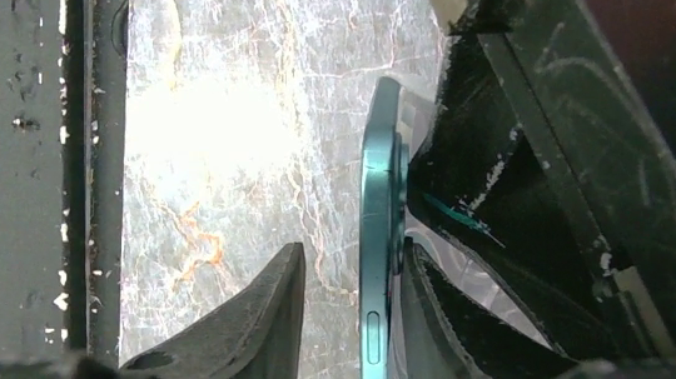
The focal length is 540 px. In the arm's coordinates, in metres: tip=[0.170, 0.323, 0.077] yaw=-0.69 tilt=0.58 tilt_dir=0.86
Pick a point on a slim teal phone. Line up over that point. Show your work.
Slim teal phone: at (377, 304)
Spot straight below the gripper: (348, 184)
Offset right in the picture: about 0.008 m
Offset up in the picture: about -0.009 m
Picture right, in the arm's axes = (cos(yaw), sin(yaw)) = (cos(-0.69), sin(-0.69)) = (0.771, -0.637)
Picture up, in the arm's axes = (-sin(yaw), cos(yaw)) = (0.637, 0.771)
Move = offset right * picture right + offset up * picture up = 0.008 * (0.771, -0.637) + (-0.009) * (0.637, 0.771) = (0.000, -0.012) m
Target = tip + move = (0.170, 0.323) + (0.000, -0.012) = (0.170, 0.311) m
Distance to move = sqrt(0.000^2 + (-0.012)^2) = 0.012 m
Lined up before the move (within 0.02 m)? 0.012 < 0.02, so yes
